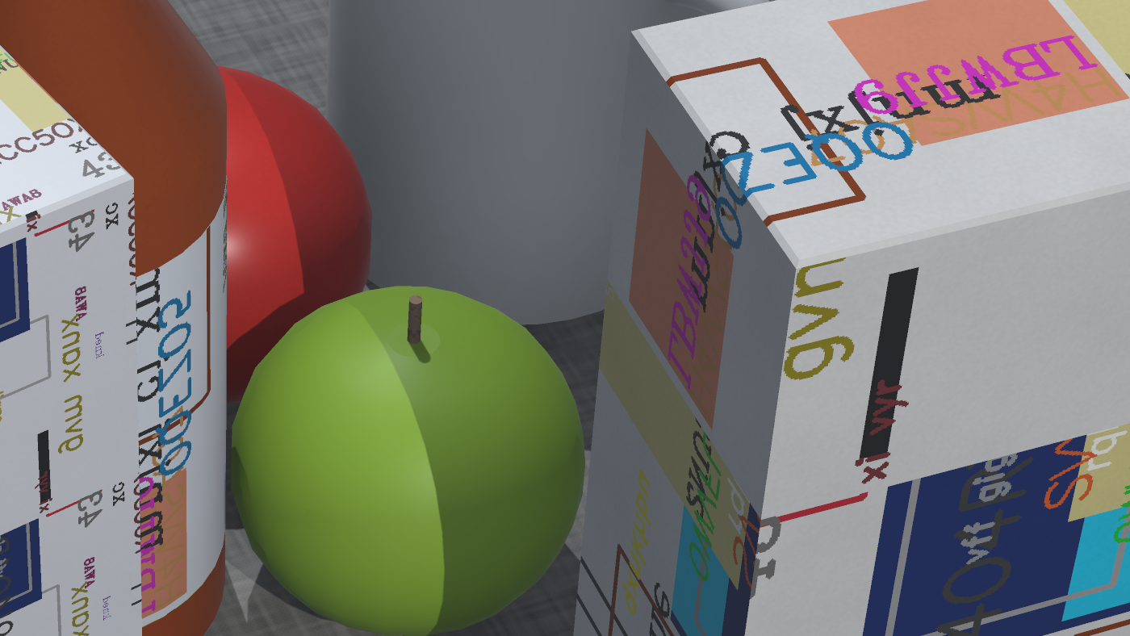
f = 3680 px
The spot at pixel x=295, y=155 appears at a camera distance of 29.3 inches.
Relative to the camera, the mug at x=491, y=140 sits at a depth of 30.2 inches.
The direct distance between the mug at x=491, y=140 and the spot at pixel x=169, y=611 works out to 4.9 inches.
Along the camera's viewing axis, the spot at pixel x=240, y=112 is 29.3 inches out.
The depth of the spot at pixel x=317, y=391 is 27.4 inches.
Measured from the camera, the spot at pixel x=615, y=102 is 30.2 inches away.
